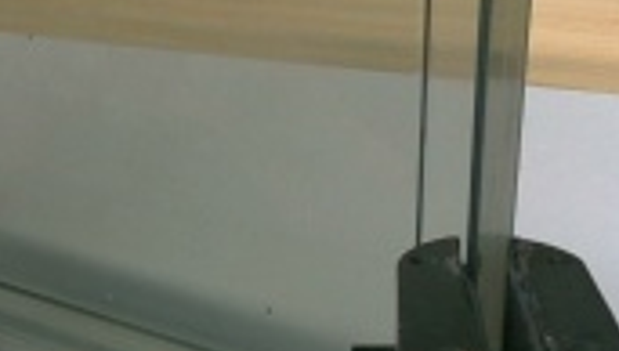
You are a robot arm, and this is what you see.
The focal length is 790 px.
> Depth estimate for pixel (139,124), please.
0.152 m.
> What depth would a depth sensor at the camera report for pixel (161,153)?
0.151 m.
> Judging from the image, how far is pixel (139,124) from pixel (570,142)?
0.106 m.
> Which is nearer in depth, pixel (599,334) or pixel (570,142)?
Pixel (599,334).
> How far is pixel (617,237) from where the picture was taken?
0.170 m.
